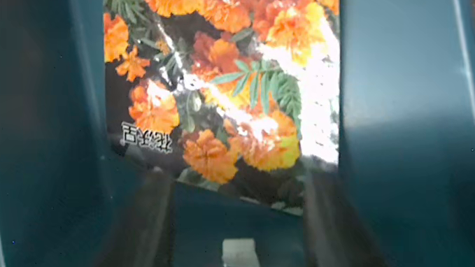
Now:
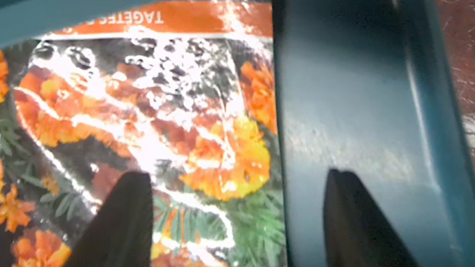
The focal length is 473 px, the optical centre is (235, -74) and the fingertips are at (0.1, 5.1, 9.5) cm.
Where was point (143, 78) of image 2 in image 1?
out of view
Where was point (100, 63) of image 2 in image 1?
out of view
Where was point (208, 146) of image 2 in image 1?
[283, 24]
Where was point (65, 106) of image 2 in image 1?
out of view
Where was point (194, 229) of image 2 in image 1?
[267, 90]
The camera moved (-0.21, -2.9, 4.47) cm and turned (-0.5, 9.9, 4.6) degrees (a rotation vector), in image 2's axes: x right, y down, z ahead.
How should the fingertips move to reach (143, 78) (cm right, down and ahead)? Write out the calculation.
Same point in image 1: out of view, so can't triangulate
Estimated depth: about 15.0 cm
Right of the camera: about -2.9 cm
Down from the camera: about 4.5 cm
Offset = (right, down, depth) - fingertips = (-2.9, 4.5, 15.0) - (0.1, 5.1, 9.5) = (-3.0, -0.6, 5.5) cm
Between the fingers? no
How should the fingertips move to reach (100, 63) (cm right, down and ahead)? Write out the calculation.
Same point in image 1: out of view, so can't triangulate
Estimated depth: about 15.3 cm
Right of the camera: about -4.4 cm
Down from the camera: about 4.1 cm
Offset = (right, down, depth) - fingertips = (-4.4, 4.1, 15.3) - (0.1, 5.1, 9.5) = (-4.5, -1.0, 5.8) cm
Between the fingers? no
